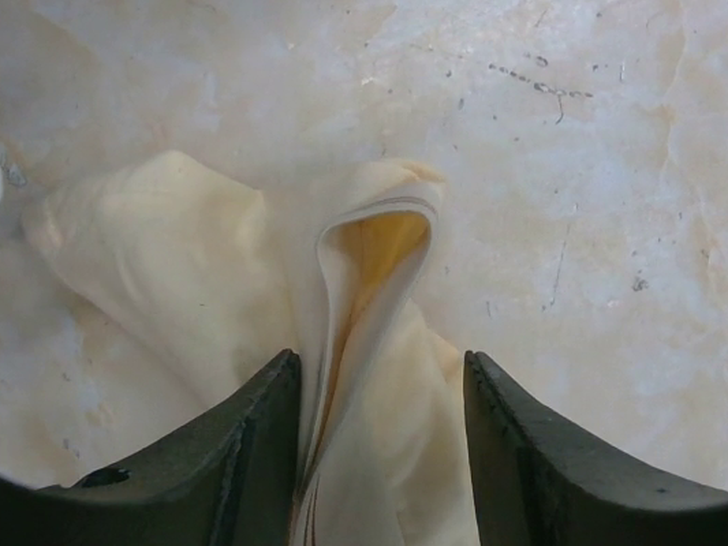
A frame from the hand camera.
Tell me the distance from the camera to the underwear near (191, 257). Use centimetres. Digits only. 18.7
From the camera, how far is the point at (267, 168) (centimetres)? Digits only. 18.8
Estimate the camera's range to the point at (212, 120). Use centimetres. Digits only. 18.9
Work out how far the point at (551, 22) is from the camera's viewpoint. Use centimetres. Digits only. 17.8
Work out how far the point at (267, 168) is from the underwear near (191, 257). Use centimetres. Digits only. 3.6
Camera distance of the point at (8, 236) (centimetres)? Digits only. 19.7
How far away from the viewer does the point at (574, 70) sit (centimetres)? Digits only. 17.8
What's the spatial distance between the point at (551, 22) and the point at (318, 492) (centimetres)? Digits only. 15.4
